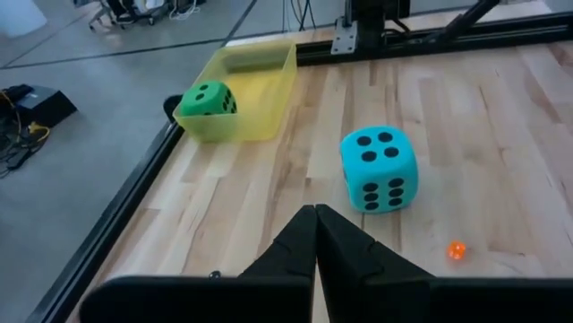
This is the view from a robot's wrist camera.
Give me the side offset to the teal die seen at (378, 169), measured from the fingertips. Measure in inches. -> 3.4in right
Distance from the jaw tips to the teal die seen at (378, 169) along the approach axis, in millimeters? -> 201mm
